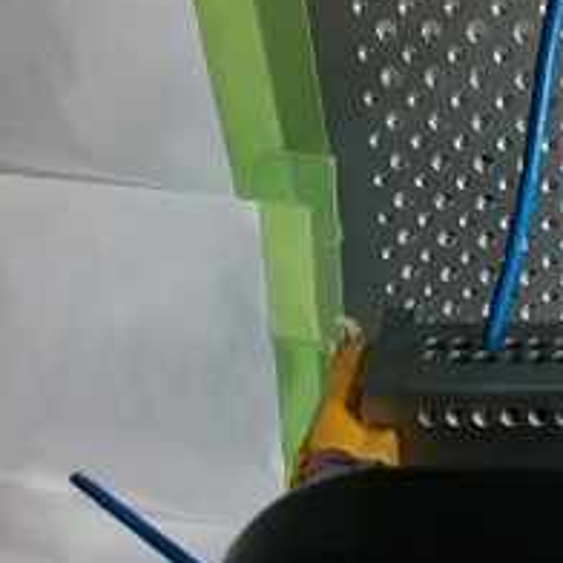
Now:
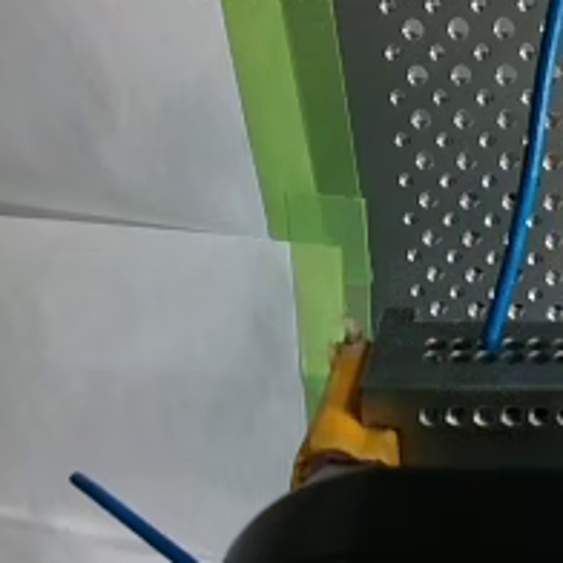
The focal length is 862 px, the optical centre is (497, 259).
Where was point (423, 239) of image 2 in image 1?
[394, 201]
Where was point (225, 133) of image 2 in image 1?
[189, 88]
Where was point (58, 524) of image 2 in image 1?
[29, 484]
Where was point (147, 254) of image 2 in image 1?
[111, 211]
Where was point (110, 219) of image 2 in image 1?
[72, 175]
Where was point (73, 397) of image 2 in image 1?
[39, 356]
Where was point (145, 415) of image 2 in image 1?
[113, 374]
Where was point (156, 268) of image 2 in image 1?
[121, 226]
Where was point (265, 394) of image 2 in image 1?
[234, 356]
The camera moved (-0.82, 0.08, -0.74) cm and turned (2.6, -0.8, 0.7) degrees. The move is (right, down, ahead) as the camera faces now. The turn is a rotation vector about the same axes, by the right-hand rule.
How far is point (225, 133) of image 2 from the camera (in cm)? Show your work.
Same point in image 1: (189, 88)
Lens distortion: small
Corrected for the turn = (189, 88) rotated by (-2.6, 0.8, -0.7) degrees = (203, 133)
Disparity in x = 203 − 225 = -22 px
Pixels from centre = 203 − 497 = -294 px
Depth = (focal length × move right − pixels from centre × move ahead) ÷ disparity = (862 × (-0.82) − (-294) × (-0.74)) ÷ (-22) = (-706.84 − 217.56) ÷ (-22) = -924.4 ÷ (-22) = 42.0 cm
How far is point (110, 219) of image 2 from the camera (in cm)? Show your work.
Same point in image 1: (72, 175)
Lens distortion: small
Corrected for the turn = (72, 175) rotated by (-2.6, 0.8, -0.7) degrees = (87, 220)
Disparity in x = 87 − 110 = -23 px
Pixels from centre = 87 − 497 = -410 px
Depth = (focal length × move right − pixels from centre × move ahead) ÷ disparity = (862 × (-0.82) − (-410) × (-0.74)) ÷ (-23) = (-706.84 − 303.4) ÷ (-23) = -1010.24 ÷ (-23) = 43.9 cm
